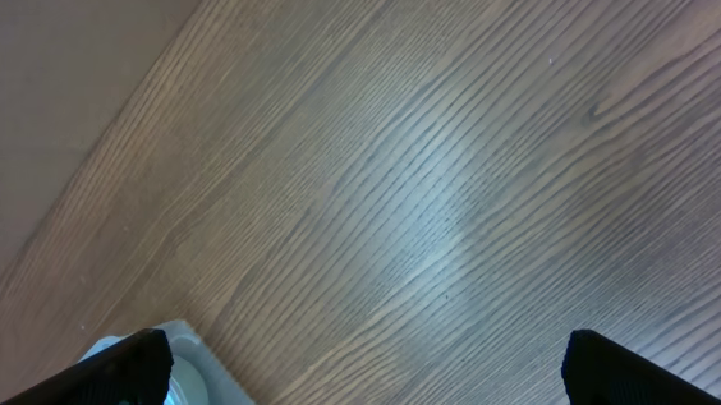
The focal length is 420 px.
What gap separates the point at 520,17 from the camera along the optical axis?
1.175ft

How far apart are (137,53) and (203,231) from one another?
209mm

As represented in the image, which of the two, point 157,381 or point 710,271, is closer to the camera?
point 157,381

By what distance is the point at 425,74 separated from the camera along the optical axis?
15.16 inches

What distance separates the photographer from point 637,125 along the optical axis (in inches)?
13.20

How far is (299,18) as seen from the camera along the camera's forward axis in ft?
1.379

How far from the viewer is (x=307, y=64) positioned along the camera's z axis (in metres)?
0.420

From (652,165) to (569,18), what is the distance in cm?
14.0

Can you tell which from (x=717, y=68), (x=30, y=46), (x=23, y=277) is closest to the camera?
(x=717, y=68)

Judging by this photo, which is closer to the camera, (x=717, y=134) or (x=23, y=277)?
(x=717, y=134)

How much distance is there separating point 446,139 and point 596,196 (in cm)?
13.5

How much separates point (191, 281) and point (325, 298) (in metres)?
0.166

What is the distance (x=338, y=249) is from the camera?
419 millimetres

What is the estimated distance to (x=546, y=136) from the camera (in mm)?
356

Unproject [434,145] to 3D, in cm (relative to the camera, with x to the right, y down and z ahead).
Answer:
(6.8, -5.3, 38.5)

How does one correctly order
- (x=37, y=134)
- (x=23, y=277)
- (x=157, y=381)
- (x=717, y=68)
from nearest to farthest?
(x=157, y=381), (x=717, y=68), (x=37, y=134), (x=23, y=277)

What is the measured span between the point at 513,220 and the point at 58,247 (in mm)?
557

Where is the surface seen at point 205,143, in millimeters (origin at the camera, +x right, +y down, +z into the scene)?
(-172, -65, 461)

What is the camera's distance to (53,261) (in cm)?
54.0

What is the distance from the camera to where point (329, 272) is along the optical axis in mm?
423

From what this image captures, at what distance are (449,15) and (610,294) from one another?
28.1cm

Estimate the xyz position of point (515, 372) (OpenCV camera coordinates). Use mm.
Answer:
(140, 153, 372)

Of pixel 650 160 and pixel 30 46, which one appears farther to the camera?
pixel 30 46
